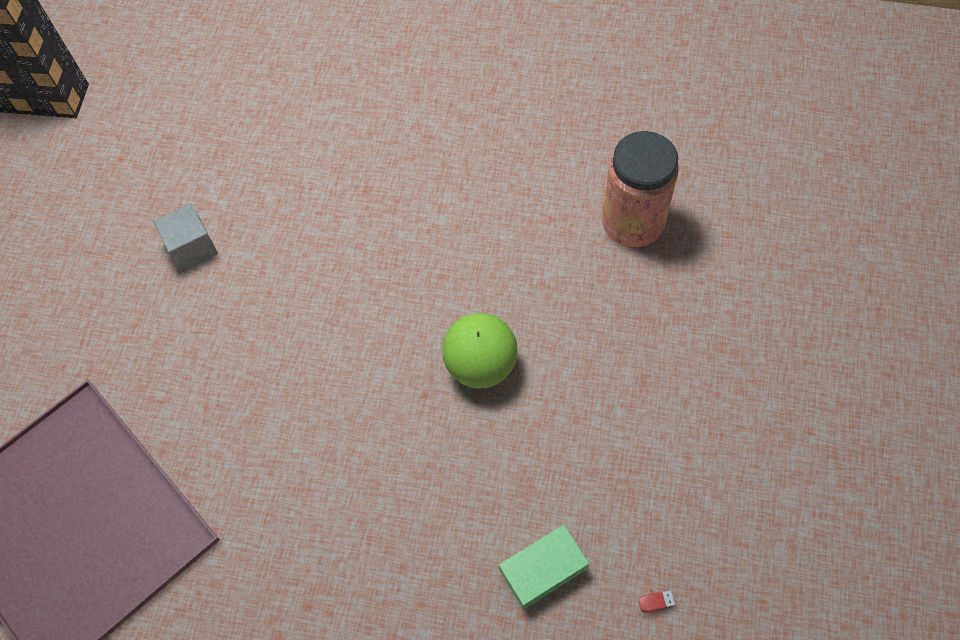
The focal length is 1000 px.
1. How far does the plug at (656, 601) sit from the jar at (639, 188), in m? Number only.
0.414
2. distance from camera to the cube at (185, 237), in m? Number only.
1.113
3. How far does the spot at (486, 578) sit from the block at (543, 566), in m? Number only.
0.062
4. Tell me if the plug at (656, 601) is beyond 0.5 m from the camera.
Yes.
